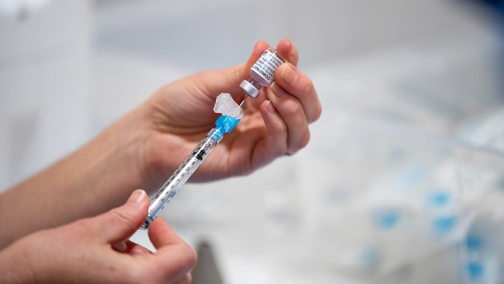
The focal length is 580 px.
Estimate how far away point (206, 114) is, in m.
0.422
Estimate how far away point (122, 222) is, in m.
0.308
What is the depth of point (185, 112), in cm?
42.0
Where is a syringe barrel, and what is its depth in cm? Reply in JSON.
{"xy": [182, 174], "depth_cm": 37.0}
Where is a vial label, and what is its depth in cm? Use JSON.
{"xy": [267, 66], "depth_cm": 35.6}
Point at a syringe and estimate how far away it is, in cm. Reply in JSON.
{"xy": [217, 133], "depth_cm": 37.9}
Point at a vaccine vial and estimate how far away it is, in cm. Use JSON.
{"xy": [262, 72], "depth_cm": 35.6}
